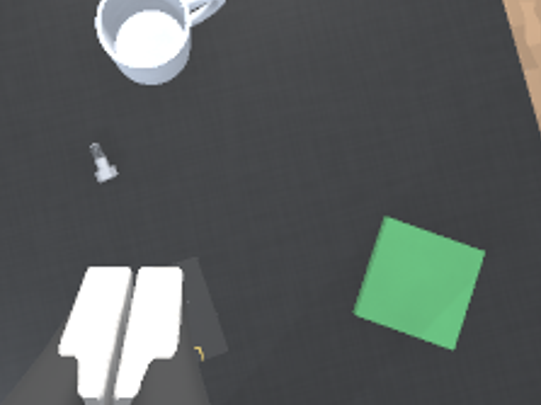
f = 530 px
Q1. Guess how far the bolt located at 103,163 is from the lens.
[A] 436 millimeters
[B] 205 millimeters
[C] 928 millimeters
[D] 96 millimeters
A1. A

Q2. Distance of the tile located at 418,282 from the lens?
[A] 492 millimeters
[B] 879 millimeters
A2. A

Q3. Which is closer to where the photo was taken from, pixel 498,311 or the mug located at 151,25?
[A] pixel 498,311
[B] the mug located at 151,25
A3. B

Q4. How far are the bolt located at 103,163 and the mug located at 151,25 from each other?
[A] 56 millimeters
[B] 129 millimeters
[C] 197 millimeters
[D] 85 millimeters
A4. B

Q5. Depth of pixel 498,49 from the viewer?
[A] 495 millimeters
[B] 226 millimeters
A5. A

Q6. Work out how far pixel 447,282 is from the camera's viewpoint.
[A] 793 millimeters
[B] 496 millimeters
[C] 310 millimeters
[D] 194 millimeters
A6. B

